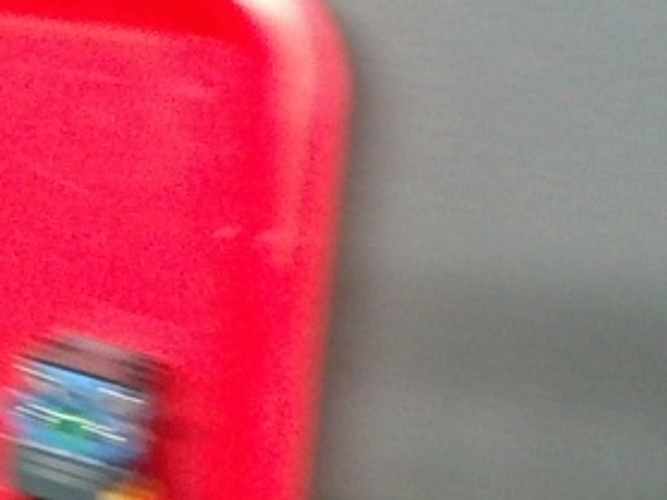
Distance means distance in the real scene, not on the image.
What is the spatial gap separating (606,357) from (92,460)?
0.14 meters

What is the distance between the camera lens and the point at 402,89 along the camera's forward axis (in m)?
0.25

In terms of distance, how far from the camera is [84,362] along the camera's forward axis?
0.835ft

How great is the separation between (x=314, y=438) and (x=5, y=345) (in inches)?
3.77

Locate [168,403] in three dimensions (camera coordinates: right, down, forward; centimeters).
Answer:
(-4.9, 4.6, 27.3)

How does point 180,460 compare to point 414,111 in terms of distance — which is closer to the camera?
point 414,111

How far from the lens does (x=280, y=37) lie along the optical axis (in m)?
0.23

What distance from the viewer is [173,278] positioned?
266 millimetres

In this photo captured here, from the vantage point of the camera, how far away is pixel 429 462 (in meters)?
0.27

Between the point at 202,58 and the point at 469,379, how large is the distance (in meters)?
0.12

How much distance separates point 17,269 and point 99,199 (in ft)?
0.11

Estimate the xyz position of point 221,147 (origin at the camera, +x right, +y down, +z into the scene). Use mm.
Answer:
(-31, -28, 257)

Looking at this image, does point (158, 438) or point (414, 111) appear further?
point (158, 438)

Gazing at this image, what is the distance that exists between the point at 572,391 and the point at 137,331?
127mm

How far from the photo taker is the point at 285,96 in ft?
0.76

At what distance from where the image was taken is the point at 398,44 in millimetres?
249

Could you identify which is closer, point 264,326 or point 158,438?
point 264,326

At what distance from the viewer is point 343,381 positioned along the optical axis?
0.27 meters

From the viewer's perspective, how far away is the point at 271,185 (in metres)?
0.25

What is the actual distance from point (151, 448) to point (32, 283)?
0.06 meters

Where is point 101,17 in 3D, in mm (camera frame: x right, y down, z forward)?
(-62, -61, 252)
